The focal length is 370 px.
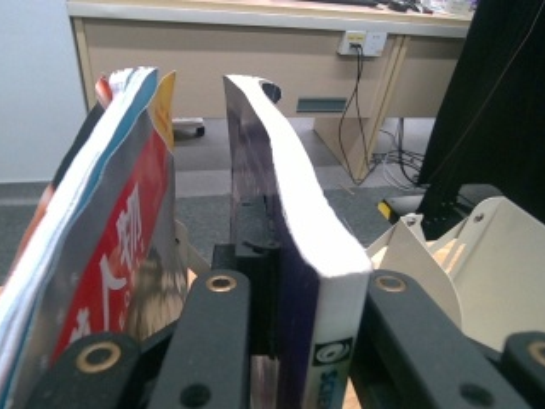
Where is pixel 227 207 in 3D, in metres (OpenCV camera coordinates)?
(-0.193, 0.011, 1.548)

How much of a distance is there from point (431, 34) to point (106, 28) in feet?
3.932

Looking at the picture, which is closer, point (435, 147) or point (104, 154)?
point (104, 154)

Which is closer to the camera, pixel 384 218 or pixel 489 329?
pixel 489 329

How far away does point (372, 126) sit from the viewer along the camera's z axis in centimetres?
170.3

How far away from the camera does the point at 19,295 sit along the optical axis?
0.191 feet

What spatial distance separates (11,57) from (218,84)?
688 millimetres

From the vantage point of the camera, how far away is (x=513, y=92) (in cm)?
130.9

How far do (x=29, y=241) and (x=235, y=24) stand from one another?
1.332 meters

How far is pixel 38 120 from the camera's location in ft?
4.132

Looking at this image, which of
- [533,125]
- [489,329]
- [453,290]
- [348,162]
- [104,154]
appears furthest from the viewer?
[348,162]

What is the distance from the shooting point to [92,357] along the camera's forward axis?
5.8cm

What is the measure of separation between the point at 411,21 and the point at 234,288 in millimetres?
1605

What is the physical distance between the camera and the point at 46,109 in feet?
4.089

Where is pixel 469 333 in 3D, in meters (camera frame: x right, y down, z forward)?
(0.194, 0.128, 0.380)

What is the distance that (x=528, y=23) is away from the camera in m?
1.192

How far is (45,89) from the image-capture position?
1.203 m

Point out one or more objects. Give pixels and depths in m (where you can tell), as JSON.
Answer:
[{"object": "thin red-covered book", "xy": [113, 256]}, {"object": "cream rack plate", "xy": [496, 256], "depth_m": 0.347}]
